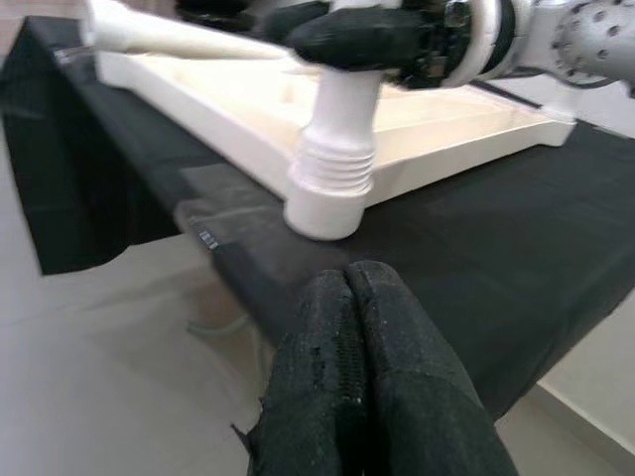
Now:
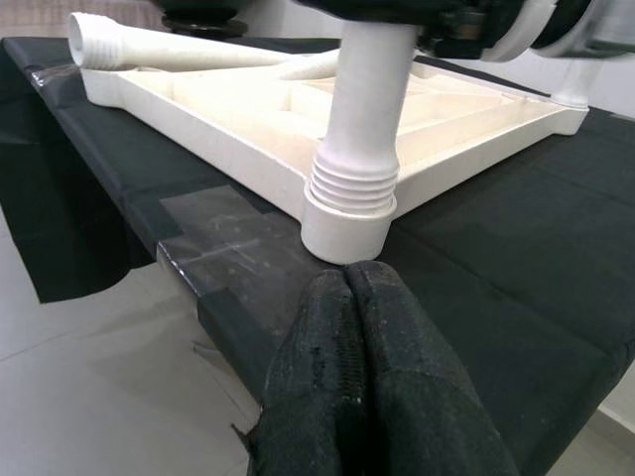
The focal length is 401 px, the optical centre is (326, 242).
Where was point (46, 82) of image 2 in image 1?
[70, 61]
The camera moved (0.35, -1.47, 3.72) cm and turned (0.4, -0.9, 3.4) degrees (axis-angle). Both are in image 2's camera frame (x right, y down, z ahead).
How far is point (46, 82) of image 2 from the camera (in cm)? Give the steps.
Match in image 1: (70, 61)
Lens distortion: too large to triangulate
Estimated depth ≈ 42.4 cm
